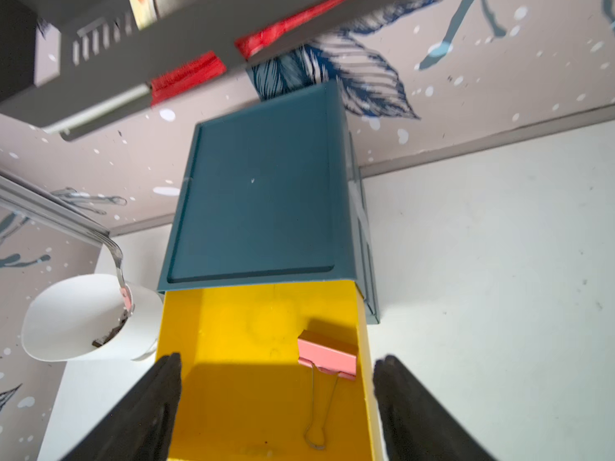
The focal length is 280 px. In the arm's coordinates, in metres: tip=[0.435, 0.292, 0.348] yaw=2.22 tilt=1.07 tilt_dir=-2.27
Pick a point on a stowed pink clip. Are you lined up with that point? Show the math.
Stowed pink clip: pixel (327, 355)
Where the gripper would land if it went straight down: (354, 387)
Offset right in the image ≈ -0.018 m
Offset up in the image ≈ 0.023 m
Image right, in the arm's axes = (cos(yaw), sin(yaw)) = (cos(2.22), sin(2.22)) = (-0.605, 0.797)
Image up, in the arm's axes = (-sin(yaw), cos(yaw)) = (-0.797, -0.605)
Move = offset right × image right + offset up × image up = -0.018 × (-0.605, 0.797) + 0.023 × (-0.797, -0.605) = (-0.007, -0.028) m
New position = tip + move = (0.435, 0.292) + (-0.007, -0.028) = (0.428, 0.264) m
Distance to move = √((-0.007)² + (-0.028)²) = 0.029 m
Lined up (within 0.02 m)? 0.029 ≥ 0.02, so no
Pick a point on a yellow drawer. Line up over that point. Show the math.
Yellow drawer: pixel (242, 321)
Where the gripper would land if it went straight down: (354, 387)
Offset right in the image ≈ -0.106 m
Offset up in the image ≈ 0.057 m
Image right, in the arm's axes = (cos(yaw), sin(yaw)) = (cos(2.22), sin(2.22)) = (-0.605, 0.797)
Image up, in the arm's axes = (-sin(yaw), cos(yaw)) = (-0.797, -0.605)
Move = offset right × image right + offset up × image up = -0.106 × (-0.605, 0.797) + 0.057 × (-0.797, -0.605) = (0.019, -0.119) m
New position = tip + move = (0.435, 0.292) + (0.019, -0.119) = (0.454, 0.173) m
Distance to move = √(0.019² + (-0.119)²) = 0.121 m
Lined up to begin with (within 0.02 m)? 0.121 ≥ 0.02, so no
